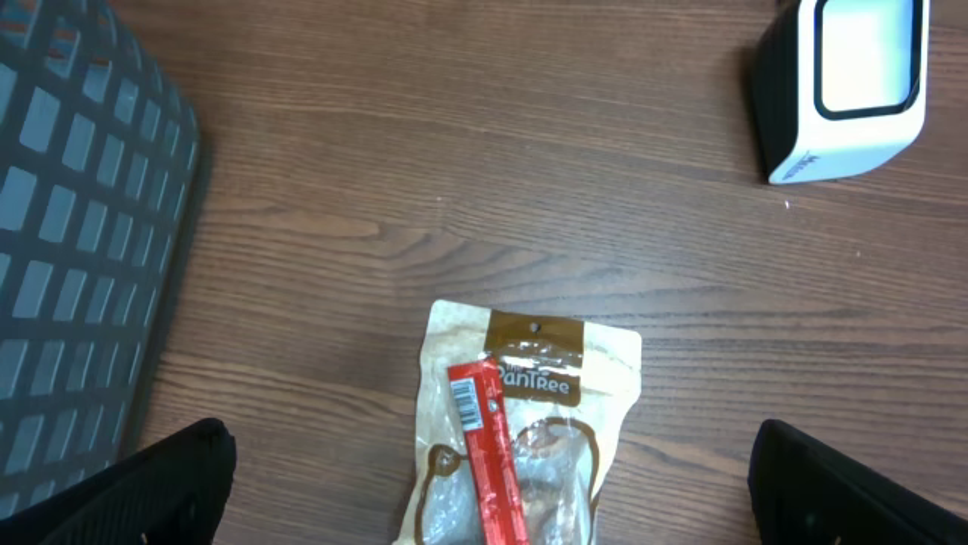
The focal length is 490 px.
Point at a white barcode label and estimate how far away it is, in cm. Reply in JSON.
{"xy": [462, 386], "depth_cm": 32.7}
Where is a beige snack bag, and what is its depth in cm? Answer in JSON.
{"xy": [569, 361], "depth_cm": 34.6}
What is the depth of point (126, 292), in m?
0.29
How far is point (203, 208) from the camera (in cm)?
37.9
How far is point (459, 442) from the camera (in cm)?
33.3
